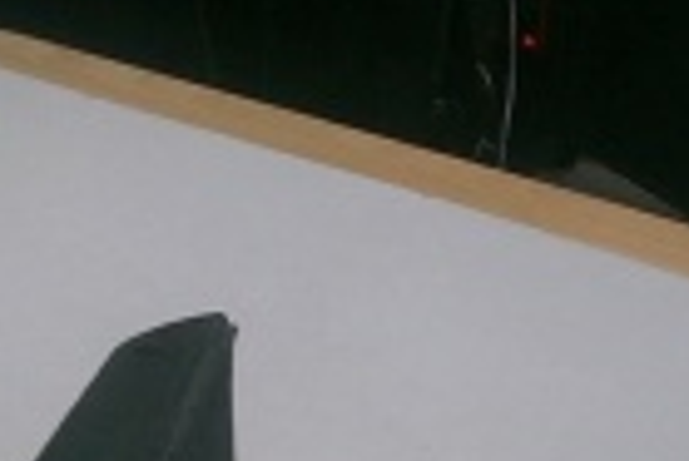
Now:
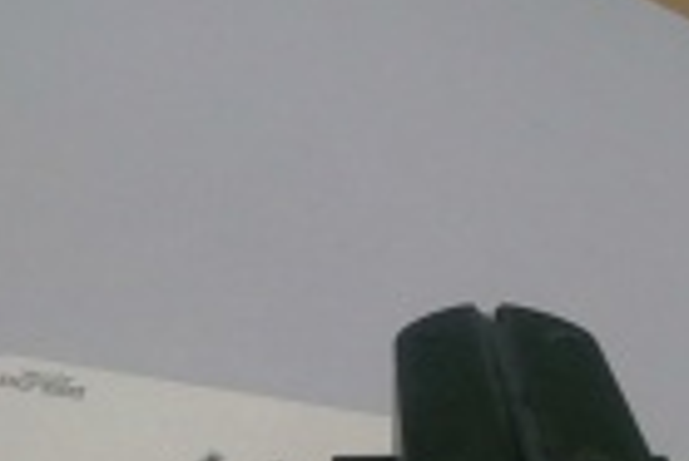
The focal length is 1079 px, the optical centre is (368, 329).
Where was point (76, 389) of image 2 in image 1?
out of view
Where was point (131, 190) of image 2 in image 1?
out of view
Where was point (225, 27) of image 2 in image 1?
out of view
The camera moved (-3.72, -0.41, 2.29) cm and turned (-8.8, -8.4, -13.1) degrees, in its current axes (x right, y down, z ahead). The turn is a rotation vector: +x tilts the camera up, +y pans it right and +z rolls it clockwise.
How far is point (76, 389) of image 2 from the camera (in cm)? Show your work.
In image 1: out of view, so can't triangulate
Depth ≈ 18.7 cm
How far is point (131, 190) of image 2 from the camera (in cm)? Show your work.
In image 1: out of view, so can't triangulate
Depth ≈ 27.8 cm
